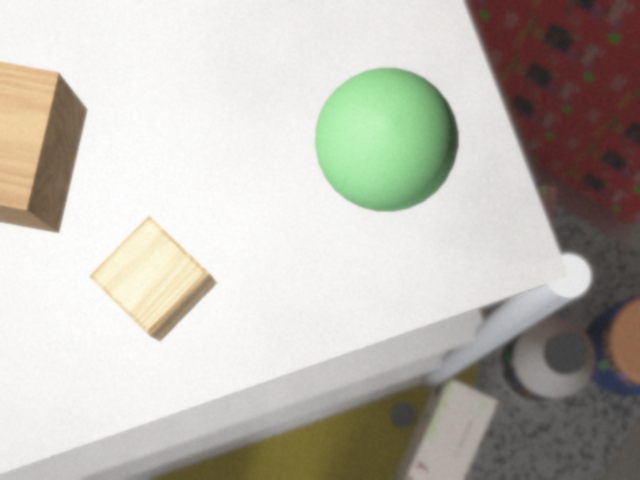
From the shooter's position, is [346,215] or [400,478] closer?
[346,215]

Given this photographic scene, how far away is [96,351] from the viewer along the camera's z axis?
1.256 ft

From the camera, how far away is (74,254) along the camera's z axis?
1.272 ft

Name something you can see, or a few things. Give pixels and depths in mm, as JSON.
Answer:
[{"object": "cube", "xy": [153, 279], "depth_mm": 360}]

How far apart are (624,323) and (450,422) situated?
0.164m

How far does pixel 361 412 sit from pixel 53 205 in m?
0.684

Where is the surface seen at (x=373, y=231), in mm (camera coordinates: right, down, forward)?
(17, -3, 387)

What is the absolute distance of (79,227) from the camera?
389 millimetres

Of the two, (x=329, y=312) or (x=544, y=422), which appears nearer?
(x=329, y=312)

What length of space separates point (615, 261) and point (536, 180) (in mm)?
982

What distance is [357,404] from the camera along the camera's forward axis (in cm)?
102.7

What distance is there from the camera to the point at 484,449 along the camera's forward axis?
1.026 metres

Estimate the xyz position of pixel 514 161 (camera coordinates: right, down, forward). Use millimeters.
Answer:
(61, -25, 390)

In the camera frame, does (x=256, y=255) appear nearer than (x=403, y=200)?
No

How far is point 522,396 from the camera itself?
1.003m

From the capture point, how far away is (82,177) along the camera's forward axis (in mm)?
392

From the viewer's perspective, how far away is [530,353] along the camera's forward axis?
2.985ft

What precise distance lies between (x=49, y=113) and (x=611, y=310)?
68.4 centimetres
